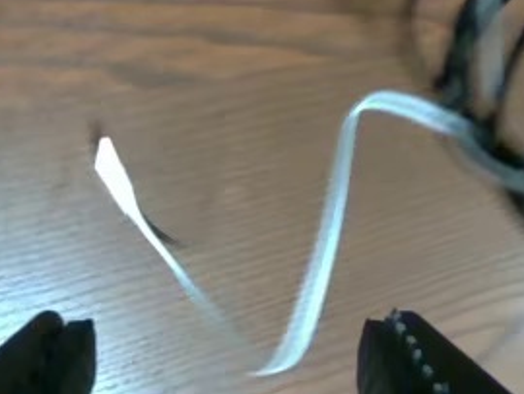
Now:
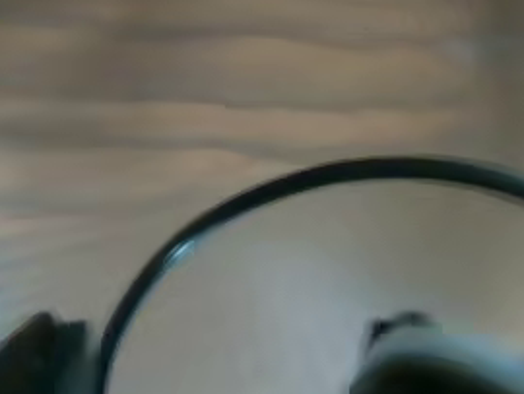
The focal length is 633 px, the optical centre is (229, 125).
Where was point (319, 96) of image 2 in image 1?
out of view
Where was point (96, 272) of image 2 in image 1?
[341, 95]
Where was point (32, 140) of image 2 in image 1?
[295, 13]
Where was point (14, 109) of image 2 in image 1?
out of view
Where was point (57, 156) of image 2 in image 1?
[310, 22]
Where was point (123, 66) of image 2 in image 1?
out of view
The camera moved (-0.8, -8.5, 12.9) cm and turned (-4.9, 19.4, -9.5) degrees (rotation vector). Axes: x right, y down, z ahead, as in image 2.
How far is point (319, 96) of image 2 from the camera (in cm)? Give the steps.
In image 1: out of view, so can't triangulate
Depth by eye ≈ 23.8 cm
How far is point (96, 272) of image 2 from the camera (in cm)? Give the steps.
In image 1: (341, 95)
Lens distortion: small
With the camera's turn undone = (341, 95) rotated by (4.9, -19.4, 9.5) degrees = (134, 41)
Shift in y = 41 - 272 = -231 px
Pixels from centre = 41 - 125 = -84 px
Depth = (focal length · move down - pixels from centre · move ahead) / shift = (633 · (-8.5) - (-84) · 12.9) / (-231) = (-5380.5 - (-1083.6)) / (-231) = -4296.9 / (-231) = 18.6 cm
